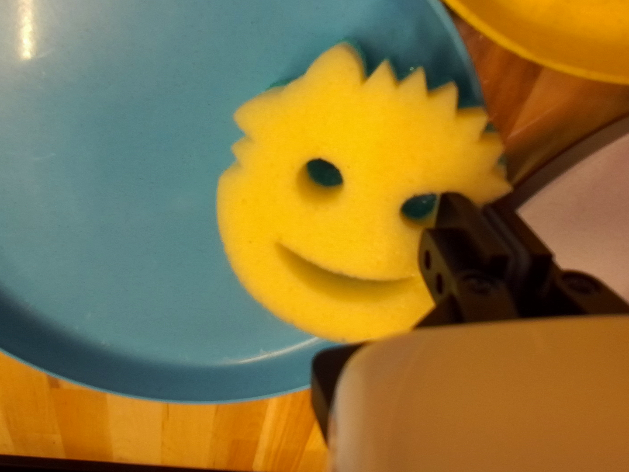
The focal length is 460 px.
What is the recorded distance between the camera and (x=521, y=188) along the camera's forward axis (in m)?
0.207

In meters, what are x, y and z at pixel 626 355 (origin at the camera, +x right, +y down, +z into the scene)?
(0.049, 0.019, 0.076)

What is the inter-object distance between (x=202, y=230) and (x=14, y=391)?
188mm

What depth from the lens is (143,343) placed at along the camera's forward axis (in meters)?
0.259

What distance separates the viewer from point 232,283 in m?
0.237

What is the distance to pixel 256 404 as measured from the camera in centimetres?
31.0

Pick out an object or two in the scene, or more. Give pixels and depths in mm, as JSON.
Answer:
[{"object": "blue plate", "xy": [85, 219], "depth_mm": 207}, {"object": "smiling yellow sponge", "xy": [338, 236], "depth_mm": 164}]

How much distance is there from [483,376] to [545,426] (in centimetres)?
1.0

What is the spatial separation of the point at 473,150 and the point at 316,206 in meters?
0.053

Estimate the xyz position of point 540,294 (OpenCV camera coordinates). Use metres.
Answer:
(0.056, 0.015, 0.119)

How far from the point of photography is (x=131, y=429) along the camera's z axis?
32.1 centimetres

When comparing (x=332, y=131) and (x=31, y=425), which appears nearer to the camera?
(x=332, y=131)

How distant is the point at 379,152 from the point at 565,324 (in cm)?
8.3

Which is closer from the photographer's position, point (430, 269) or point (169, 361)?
point (430, 269)

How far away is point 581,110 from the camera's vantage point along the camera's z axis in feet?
0.643

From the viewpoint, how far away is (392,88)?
0.142 metres

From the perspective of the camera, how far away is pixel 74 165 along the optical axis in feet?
0.624

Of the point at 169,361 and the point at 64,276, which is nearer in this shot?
the point at 64,276
